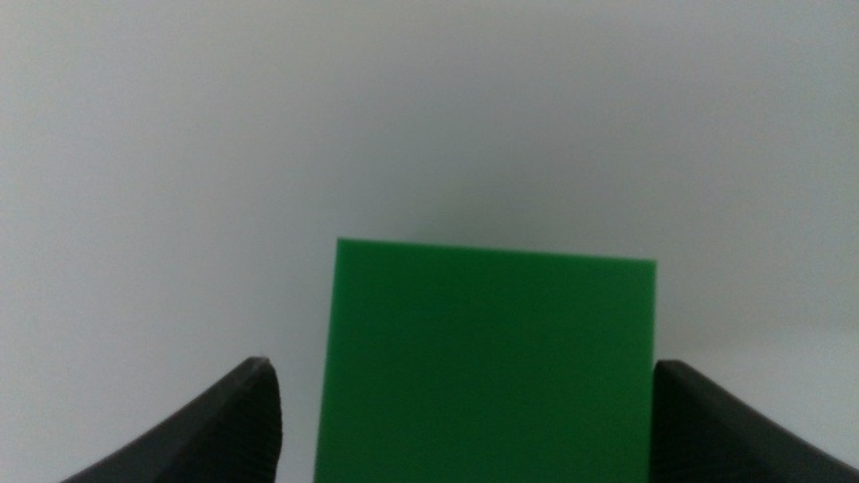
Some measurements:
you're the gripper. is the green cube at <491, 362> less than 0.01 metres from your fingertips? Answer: no
